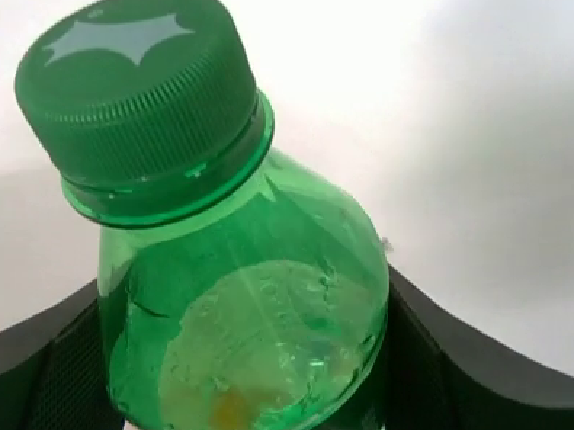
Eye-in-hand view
Out of the spot at (477,173) and the spot at (570,397), the one further from the camera is the spot at (477,173).
The camera sees the spot at (64,324) at a depth of 9.8 centimetres.
In this image, the depth of the spot at (147,289) is roughly 10.1 centimetres.
The distance from the camera to the spot at (480,292) minus the distance to the spot at (308,426) comes out to 27.7 centimetres.
In camera coordinates, the spot at (542,372) has a depth of 8.1 centimetres.
